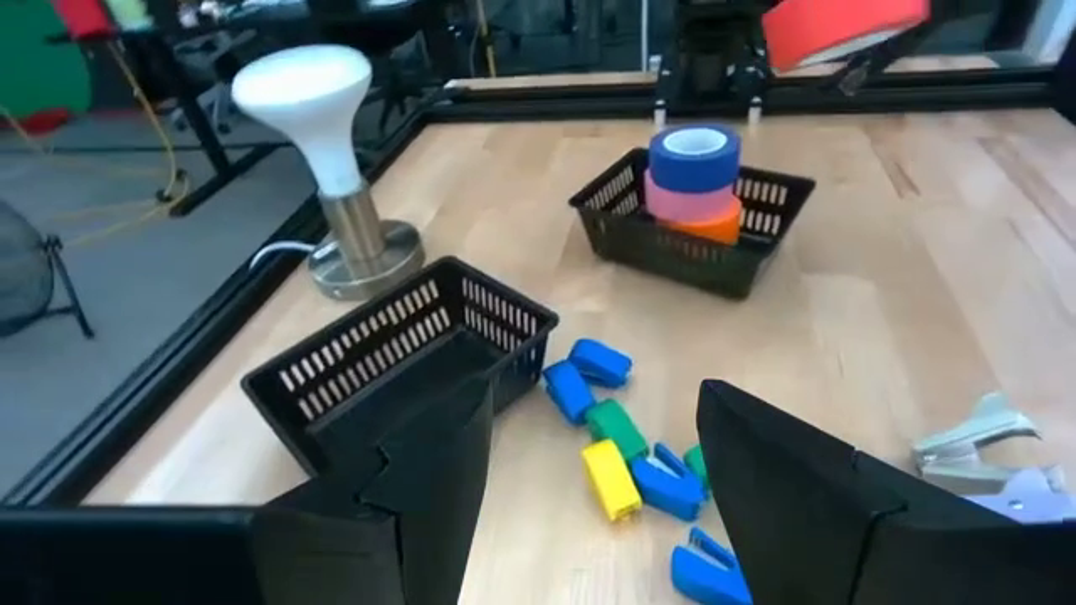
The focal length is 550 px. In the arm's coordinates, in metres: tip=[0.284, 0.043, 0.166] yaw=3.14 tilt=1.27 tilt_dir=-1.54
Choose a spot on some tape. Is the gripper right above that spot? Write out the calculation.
Tape: at (693, 150)
Where the gripper would land: below the image
Error right in the image ≈ 0.086 m
Error up in the image ≈ 0.280 m
Image right, in the arm's axes = (cos(yaw), sin(yaw)) = (cos(3.14), sin(3.14)) = (-1.000, 0.002)
Image up, in the arm's axes = (-sin(yaw), cos(yaw)) = (-0.002, -1.000)
Move = error right × image right + error up × image up = 0.086 × (-1.000, 0.002) + 0.280 × (-0.002, -1.000) = (-0.087, -0.280) m
Target = tip + move = (0.284, 0.043) + (-0.087, -0.280) = (0.197, -0.237) m
Length of the move = √((-0.087)² + (-0.280)²) = 0.293 m
Lined up (within 0.02 m)? 0.293 ≥ 0.02, so no
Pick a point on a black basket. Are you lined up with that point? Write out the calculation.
Black basket: at (663, 251)
Where the gripper would land: below the image
Error right in the image ≈ 0.066 m
Error up in the image ≈ 0.269 m
Image right, in the arm's axes = (cos(yaw), sin(yaw)) = (cos(3.14), sin(3.14)) = (-1.000, 0.002)
Image up, in the arm's axes = (-sin(yaw), cos(yaw)) = (-0.002, -1.000)
Move = error right × image right + error up × image up = 0.066 × (-1.000, 0.002) + 0.269 × (-0.002, -1.000) = (-0.067, -0.269) m
Target = tip + move = (0.284, 0.043) + (-0.067, -0.269) = (0.217, -0.226) m
Length of the move = √((-0.067)² + (-0.269)²) = 0.277 m
Lined up (within 0.02 m)? 0.277 ≥ 0.02, so no
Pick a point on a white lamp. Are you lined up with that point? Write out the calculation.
White lamp: at (300, 89)
Where the gripper would land: below the image
Error right in the image ≈ -0.175 m
Error up in the image ≈ 0.302 m
Image right, in the arm's axes = (cos(yaw), sin(yaw)) = (cos(3.14), sin(3.14)) = (-1.000, 0.002)
Image up, in the arm's axes = (-sin(yaw), cos(yaw)) = (-0.002, -1.000)
Move = error right × image right + error up × image up = -0.175 × (-1.000, 0.002) + 0.302 × (-0.002, -1.000) = (0.174, -0.302) m
Target = tip + move = (0.284, 0.043) + (0.174, -0.302) = (0.458, -0.259) m
Length of the move = √(0.174² + (-0.302)²) = 0.349 m
Lined up (within 0.02 m)? 0.349 ≥ 0.02, so no
